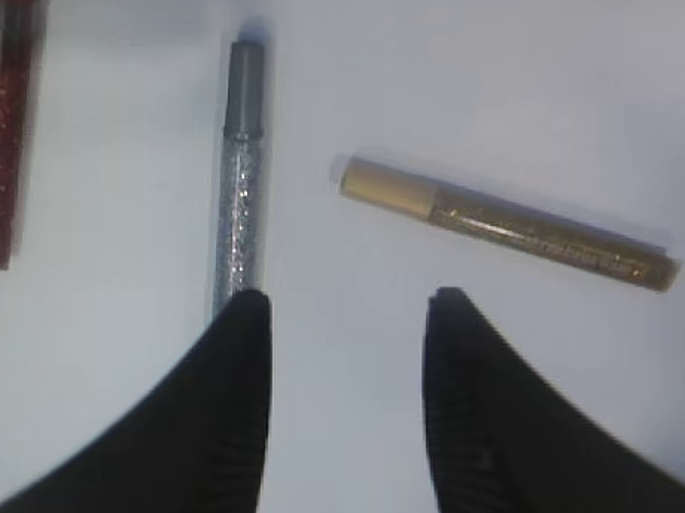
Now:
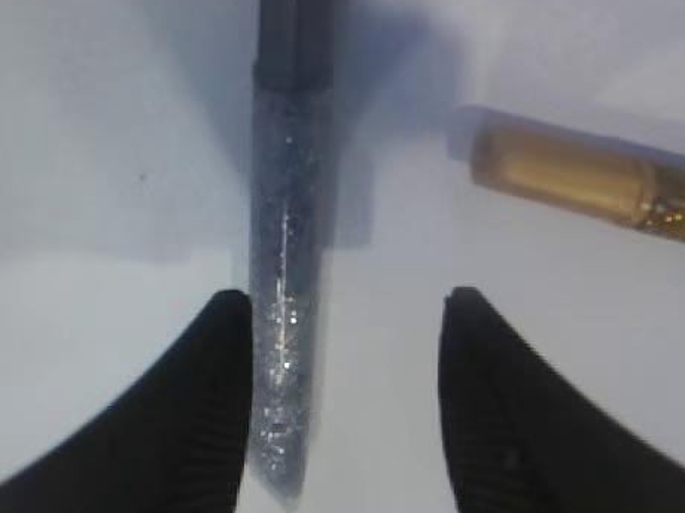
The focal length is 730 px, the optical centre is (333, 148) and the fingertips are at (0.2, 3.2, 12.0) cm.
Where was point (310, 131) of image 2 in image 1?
[251, 161]
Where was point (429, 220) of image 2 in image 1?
[318, 216]
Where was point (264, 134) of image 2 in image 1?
[227, 163]
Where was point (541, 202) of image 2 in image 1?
[377, 206]
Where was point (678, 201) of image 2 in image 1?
[448, 208]
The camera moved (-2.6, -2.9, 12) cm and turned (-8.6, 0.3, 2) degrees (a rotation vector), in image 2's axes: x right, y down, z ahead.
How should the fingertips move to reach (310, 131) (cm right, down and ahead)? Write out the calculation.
Same point in image 1: (251, 161)
Lens distortion: small
Corrected for the turn = (251, 161) rotated by (8.6, -0.3, -2) degrees = (245, 54)
Parallax in y = 54 − 131 = -77 px
Pixels from centre = 54 − 148 = -94 px
Depth = (focal length × move down − pixels from centre × move ahead) ÷ parallax = (730 × (-2.9) − (-94) × 12) ÷ (-77) = (-2117 − (-1128)) ÷ (-77) = -989 ÷ (-77) = 12.8 cm
Right of the camera = (x − centre x) × depth ÷ focal length = (310 − 333) × 12.8 ÷ 730 = -0.4 cm
Down from the camera = (y − centre y) × depth ÷ focal length = (131 − 148) × 12.8 ÷ 730 = -0.3 cm
From the fingertips = (right, down, depth) − fingertips = (-0.4, -0.3, 12.8) − (0.2, 3.2, 12.0) = (-0.6, -3.5, 0.8) cm
Between the fingers? no
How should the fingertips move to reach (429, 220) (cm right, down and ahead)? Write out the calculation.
Same point in image 1: (318, 216)
Lens distortion: small
Corrected for the turn = (318, 216) rotated by (8.6, -0.3, -2) degrees = (315, 107)
Parallax in x = 315 − 429 = -114 px
Pixels from centre = 315 − 333 = -18 px
Depth = (focal length × move right − pixels from centre × move ahead) ÷ parallax = (730 × (-2.6) − (-18) × 12) ÷ (-114) = (-1898 − (-216)) ÷ (-114) = -1682 ÷ (-114) = 14.8 cm
Right of the camera = (x − centre x) × depth ÷ focal length = (429 − 333) × 14.8 ÷ 730 = 1.9 cm
Down from the camera = (y − centre y) × depth ÷ focal length = (220 − 148) × 14.8 ÷ 730 = 1.5 cm
From the fingertips = (right, down, depth) − fingertips = (1.9, 1.5, 14.8) − (0.2, 3.2, 12.0) = (1.7, -1.7, 2.8) cm
Between the fingers? no
